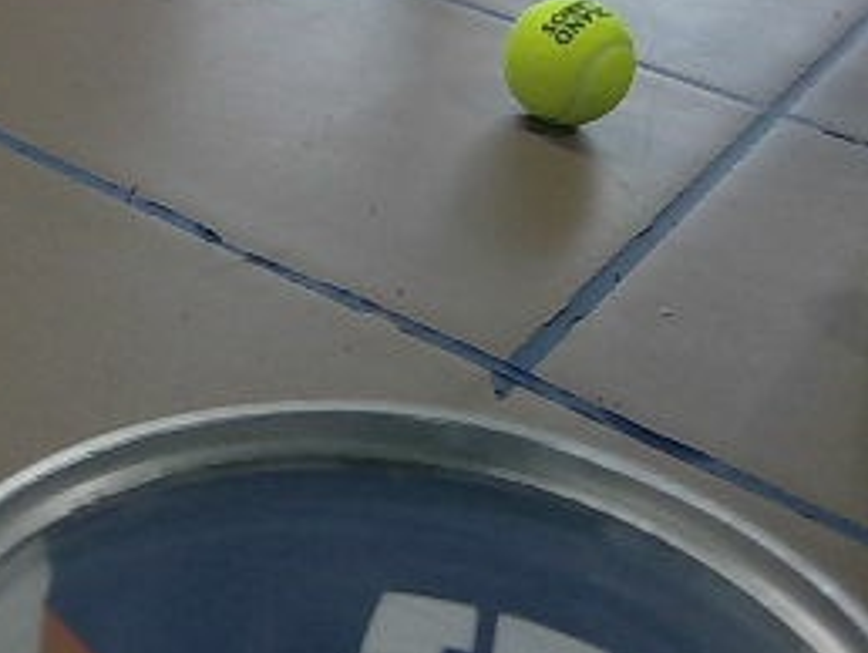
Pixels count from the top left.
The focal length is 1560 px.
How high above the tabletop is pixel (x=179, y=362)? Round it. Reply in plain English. Its height is 0.00 m.
